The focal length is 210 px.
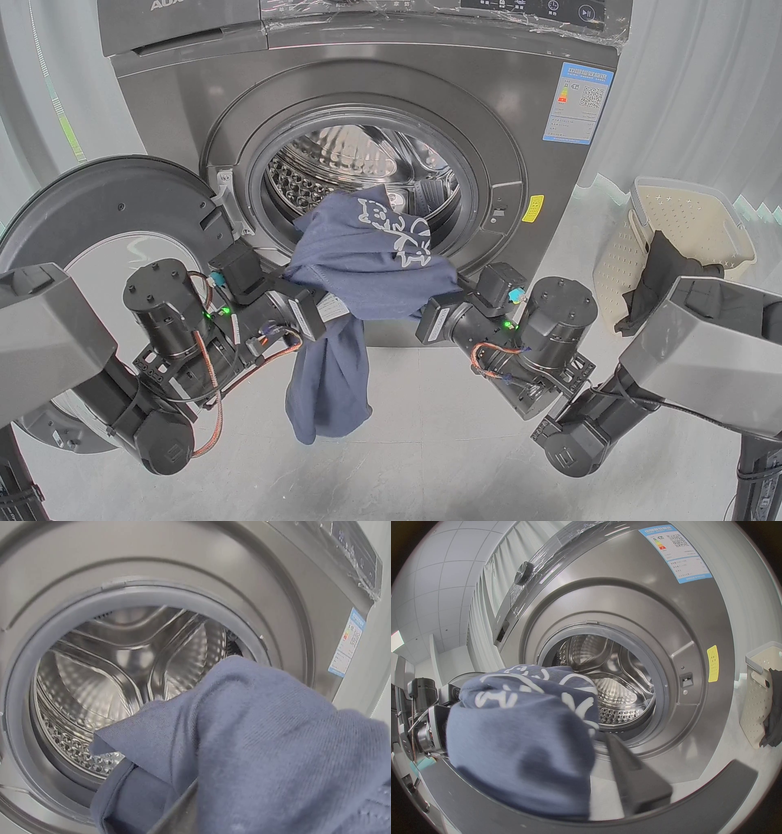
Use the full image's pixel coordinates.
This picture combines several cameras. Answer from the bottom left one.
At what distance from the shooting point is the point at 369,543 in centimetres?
22.2

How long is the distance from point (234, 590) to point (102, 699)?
422mm

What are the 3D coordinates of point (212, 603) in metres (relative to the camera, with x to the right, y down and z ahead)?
(0.015, -0.070, 0.189)

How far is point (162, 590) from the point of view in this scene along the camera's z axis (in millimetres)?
170

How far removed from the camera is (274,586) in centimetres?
20.6

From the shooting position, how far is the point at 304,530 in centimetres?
17.8

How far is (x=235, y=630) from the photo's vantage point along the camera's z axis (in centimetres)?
20.8

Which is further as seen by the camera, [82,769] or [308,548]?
[82,769]

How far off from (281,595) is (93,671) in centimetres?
42.5

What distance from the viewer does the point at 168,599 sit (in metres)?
0.175

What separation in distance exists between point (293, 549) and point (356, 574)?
12.8cm

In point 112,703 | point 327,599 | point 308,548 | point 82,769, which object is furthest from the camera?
point 112,703

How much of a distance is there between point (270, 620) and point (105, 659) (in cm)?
37.1

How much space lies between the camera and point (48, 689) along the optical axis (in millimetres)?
430

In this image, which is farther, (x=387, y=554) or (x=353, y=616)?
(x=387, y=554)

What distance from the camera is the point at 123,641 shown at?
45.4 centimetres

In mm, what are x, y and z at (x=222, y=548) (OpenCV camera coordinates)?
(22, -122, 175)

